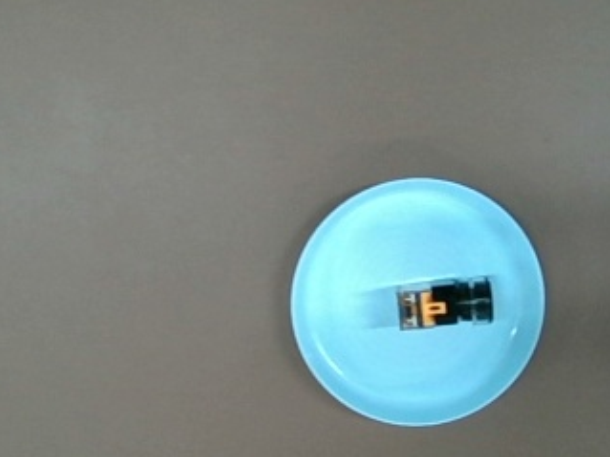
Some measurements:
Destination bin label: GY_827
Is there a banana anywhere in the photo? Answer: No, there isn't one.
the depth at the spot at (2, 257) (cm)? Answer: ~56.4 cm
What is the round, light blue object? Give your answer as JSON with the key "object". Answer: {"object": "plate"}
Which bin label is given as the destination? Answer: The destination bin label is GY_827.
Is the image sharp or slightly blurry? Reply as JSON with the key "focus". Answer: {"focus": "slightly blurry"}
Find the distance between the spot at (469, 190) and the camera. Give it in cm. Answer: ~54.6 cm
